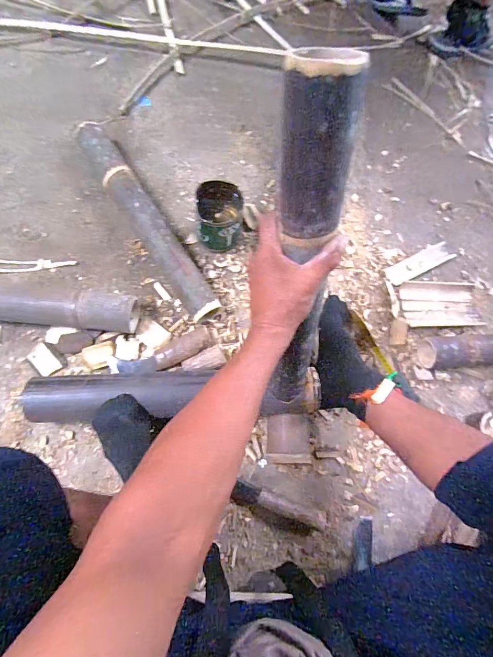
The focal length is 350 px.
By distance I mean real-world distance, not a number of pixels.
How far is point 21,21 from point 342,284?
1.004m

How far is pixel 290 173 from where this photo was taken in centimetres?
31.8

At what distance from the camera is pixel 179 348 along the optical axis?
0.661m

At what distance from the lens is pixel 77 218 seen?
738 mm

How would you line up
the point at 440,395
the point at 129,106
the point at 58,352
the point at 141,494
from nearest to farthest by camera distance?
1. the point at 141,494
2. the point at 58,352
3. the point at 440,395
4. the point at 129,106

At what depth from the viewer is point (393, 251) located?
81.1cm

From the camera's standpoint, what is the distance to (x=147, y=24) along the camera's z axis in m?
0.884

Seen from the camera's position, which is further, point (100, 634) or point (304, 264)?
point (304, 264)

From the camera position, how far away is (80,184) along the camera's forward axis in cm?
74.9

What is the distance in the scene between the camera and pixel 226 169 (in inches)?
31.68

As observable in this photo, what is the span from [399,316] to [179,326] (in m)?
0.474

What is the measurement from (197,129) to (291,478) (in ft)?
2.635

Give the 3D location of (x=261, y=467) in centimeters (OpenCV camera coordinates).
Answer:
(2.9, 26.6, 65.8)

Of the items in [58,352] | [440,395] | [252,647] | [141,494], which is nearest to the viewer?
[141,494]

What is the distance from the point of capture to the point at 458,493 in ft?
1.545

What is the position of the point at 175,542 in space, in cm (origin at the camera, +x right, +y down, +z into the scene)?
(-5.1, 15.1, 24.4)

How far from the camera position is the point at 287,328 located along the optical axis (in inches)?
15.19

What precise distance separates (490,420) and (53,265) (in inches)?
36.96

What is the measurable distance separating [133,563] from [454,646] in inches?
18.21

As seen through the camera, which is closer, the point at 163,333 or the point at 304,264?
the point at 304,264

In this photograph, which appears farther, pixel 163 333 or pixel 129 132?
pixel 129 132

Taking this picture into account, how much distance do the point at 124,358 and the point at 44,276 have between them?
0.237 metres

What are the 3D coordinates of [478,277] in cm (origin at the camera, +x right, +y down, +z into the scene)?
(55.2, -12.1, 82.2)
